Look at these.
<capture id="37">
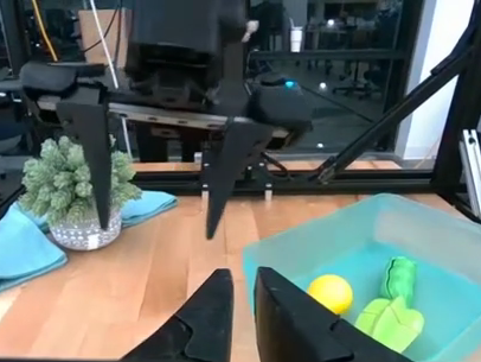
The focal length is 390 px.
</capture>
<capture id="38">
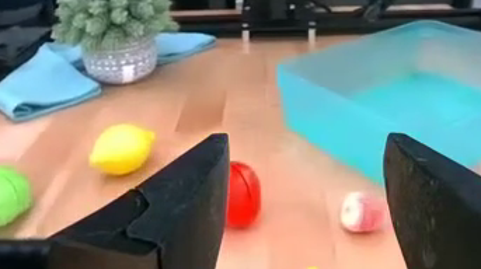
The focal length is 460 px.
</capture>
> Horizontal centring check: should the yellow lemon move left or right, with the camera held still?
Right.
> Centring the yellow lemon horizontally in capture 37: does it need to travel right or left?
Left.
